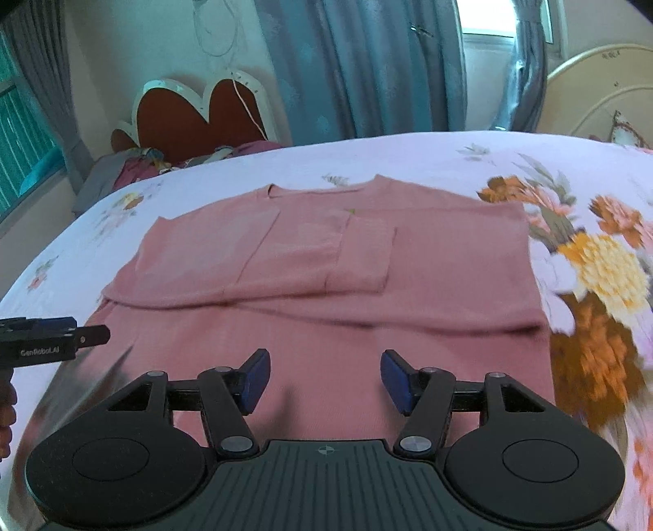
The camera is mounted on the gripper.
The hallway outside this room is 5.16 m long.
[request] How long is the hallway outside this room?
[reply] 5.16 m
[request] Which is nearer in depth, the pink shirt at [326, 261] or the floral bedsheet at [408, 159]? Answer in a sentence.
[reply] Of the two, the pink shirt at [326, 261] and the floral bedsheet at [408, 159], the one nearest the camera is the pink shirt.
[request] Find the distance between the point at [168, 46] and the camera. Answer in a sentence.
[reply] Along the camera's viewing axis, the point at [168, 46] is 43.8 inches out.
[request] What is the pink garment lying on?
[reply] A white floral sheet
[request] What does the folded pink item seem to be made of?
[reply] Soft fabric
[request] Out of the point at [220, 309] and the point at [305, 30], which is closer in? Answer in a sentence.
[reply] Of the point at [220, 309] and the point at [305, 30], the camera is closer to the point at [220, 309].
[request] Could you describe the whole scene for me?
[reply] A pink garment lies partly folded on a white surface covered with a floral print, with black gripper jaws in the foreground. Behind it are blue-grey curtains, a window and a brown and cream scalloped headboard. Another black gripper, with someone's fingers beside it, shows at the left edge.
